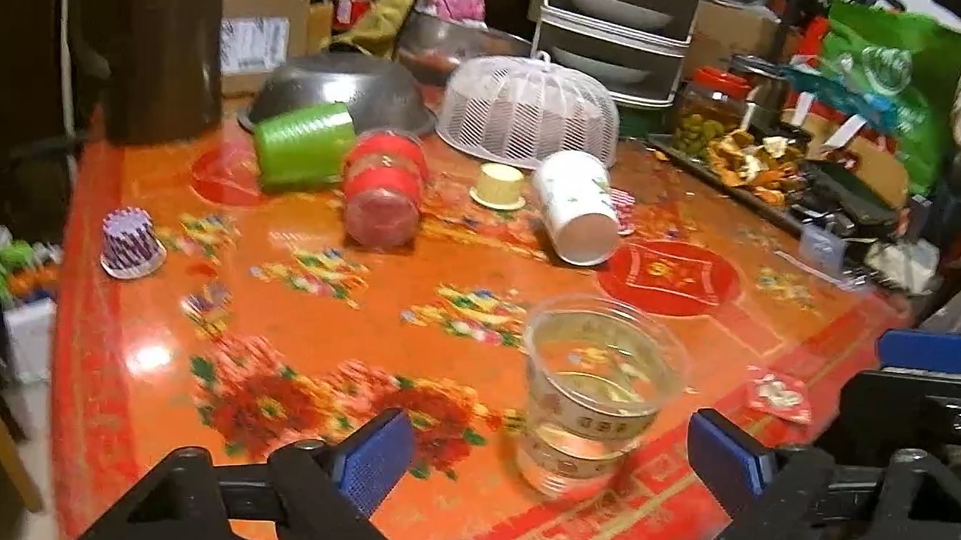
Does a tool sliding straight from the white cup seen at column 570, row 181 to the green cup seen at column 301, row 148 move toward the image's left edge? Yes.
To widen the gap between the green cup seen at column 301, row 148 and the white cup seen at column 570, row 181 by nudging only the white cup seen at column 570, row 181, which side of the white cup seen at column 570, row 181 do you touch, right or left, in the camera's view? Left.
